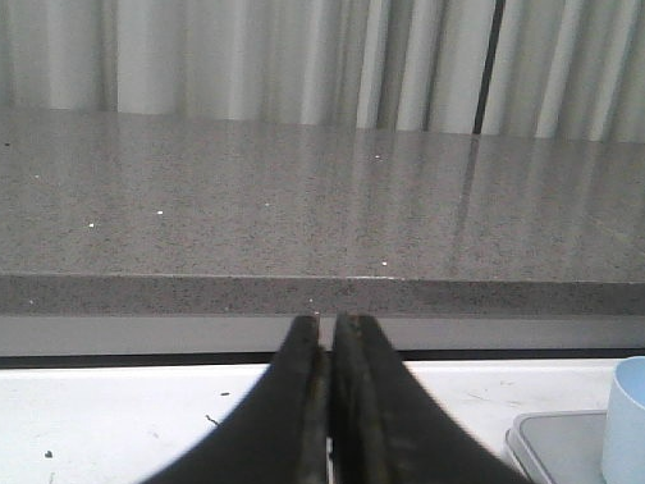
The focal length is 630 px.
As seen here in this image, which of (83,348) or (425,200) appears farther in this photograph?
(425,200)

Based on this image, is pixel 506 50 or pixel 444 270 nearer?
pixel 444 270

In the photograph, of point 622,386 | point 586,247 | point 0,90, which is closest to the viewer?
point 622,386

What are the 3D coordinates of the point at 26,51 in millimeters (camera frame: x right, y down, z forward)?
(-518, -333, 1109)

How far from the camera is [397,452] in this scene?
74 millimetres

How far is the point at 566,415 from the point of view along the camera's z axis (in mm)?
521

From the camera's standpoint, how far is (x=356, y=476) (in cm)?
8.6

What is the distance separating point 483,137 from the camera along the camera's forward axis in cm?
121.0

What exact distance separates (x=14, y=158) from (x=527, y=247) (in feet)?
2.19

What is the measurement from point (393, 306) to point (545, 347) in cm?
18.3

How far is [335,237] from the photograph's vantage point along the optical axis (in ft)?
2.25

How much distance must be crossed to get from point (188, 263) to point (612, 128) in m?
1.06

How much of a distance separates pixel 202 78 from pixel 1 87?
349 millimetres

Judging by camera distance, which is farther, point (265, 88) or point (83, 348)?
point (265, 88)

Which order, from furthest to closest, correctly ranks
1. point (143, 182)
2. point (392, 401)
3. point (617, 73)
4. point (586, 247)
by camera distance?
point (617, 73), point (143, 182), point (586, 247), point (392, 401)

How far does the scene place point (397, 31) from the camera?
1164 millimetres

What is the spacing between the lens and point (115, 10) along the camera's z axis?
1.10 metres

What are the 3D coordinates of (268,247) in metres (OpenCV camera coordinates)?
(-0.056, 0.006, 0.647)

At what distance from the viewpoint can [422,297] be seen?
0.61m

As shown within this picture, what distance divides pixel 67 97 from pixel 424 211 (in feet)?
2.34

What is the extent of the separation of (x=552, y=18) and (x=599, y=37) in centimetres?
11.2

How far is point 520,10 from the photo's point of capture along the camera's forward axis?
1.16 meters

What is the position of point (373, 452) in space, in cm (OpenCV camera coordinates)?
(0.6, 2.6, 7.8)
